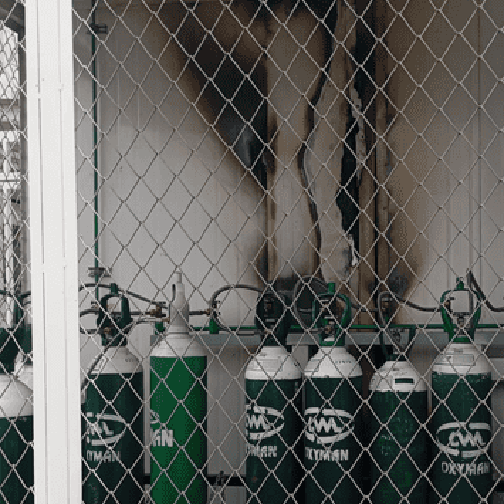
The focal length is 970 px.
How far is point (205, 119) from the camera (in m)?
4.394
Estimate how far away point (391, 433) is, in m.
3.506
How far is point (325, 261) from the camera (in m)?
4.310
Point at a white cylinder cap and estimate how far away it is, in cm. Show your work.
Position in the image: (179, 307)
Endpoints: (179, 270), (179, 332)
Apparent size = 332 - 270 = 62 px
True size ≈ 24.0 cm
Distance from the camera = focal length × true size / apparent size = 970 × 24.0 / 62 = 375.5 cm
